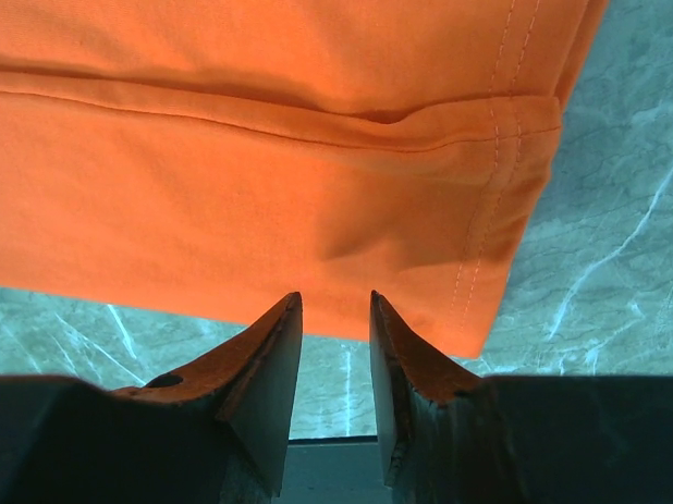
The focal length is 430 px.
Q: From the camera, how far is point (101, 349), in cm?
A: 25.7 cm
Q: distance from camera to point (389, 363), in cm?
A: 8.8 cm
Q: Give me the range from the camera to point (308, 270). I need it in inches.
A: 7.0 in
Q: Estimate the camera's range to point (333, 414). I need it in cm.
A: 26.2 cm
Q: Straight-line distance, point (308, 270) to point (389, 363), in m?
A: 0.093 m
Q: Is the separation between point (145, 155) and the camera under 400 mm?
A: yep
